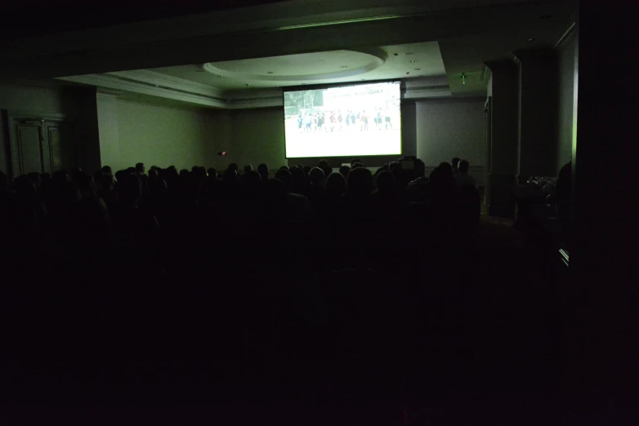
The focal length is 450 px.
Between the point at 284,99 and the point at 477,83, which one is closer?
the point at 477,83

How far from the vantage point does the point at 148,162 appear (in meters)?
12.6

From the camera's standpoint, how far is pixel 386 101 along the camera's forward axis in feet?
39.3

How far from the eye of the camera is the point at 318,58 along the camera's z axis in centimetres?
963

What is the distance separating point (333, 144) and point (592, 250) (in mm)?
11277

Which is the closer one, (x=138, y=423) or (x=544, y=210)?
(x=138, y=423)

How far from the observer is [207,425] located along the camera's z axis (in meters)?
2.13

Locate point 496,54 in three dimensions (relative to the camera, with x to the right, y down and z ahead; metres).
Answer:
(2.89, -2.60, 7.36)

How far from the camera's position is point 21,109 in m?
9.23

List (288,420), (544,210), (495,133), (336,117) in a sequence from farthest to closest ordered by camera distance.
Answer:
(336,117) → (495,133) → (544,210) → (288,420)

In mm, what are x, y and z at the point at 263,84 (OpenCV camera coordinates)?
(-1614, -3712, 13000)

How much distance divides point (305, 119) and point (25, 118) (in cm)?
676

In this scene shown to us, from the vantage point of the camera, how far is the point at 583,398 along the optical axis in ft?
4.97

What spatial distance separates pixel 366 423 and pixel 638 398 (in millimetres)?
1104

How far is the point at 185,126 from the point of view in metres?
14.2

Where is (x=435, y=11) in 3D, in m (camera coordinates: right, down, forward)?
(1.37, -2.39, 5.33)

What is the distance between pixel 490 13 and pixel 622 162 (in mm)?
4647

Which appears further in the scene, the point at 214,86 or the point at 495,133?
the point at 214,86

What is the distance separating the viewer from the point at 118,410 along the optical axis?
7.55 feet

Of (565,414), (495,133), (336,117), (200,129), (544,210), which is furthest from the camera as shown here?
(200,129)

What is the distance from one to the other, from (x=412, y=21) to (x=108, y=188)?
421cm

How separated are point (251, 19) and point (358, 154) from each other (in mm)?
7475

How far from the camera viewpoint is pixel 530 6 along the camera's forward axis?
5.08 m
